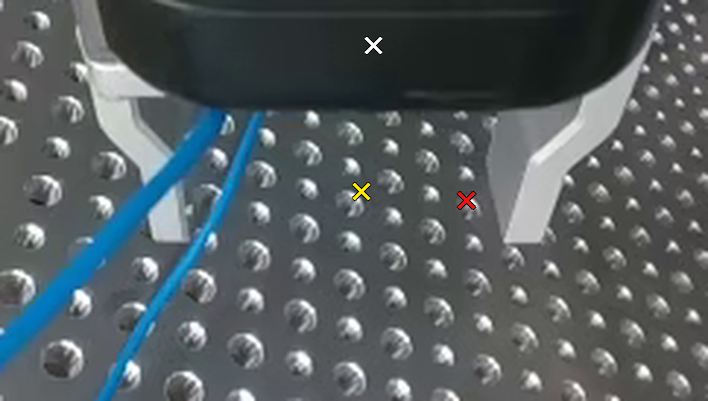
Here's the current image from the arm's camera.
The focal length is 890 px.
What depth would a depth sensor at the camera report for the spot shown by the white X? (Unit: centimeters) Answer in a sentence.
From the viewpoint of this photo, the spot shown by the white X is 9.0 cm away.
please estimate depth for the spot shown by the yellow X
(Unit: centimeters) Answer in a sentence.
Along the camera's viewing axis, the spot shown by the yellow X is 26.8 cm out.
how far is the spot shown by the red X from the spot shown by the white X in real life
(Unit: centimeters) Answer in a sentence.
A straight line from the spot shown by the white X to the spot shown by the red X would be 20.4 cm long.
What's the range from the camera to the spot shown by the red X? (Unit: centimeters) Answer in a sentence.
The scene depth at the spot shown by the red X is 29.1 cm.
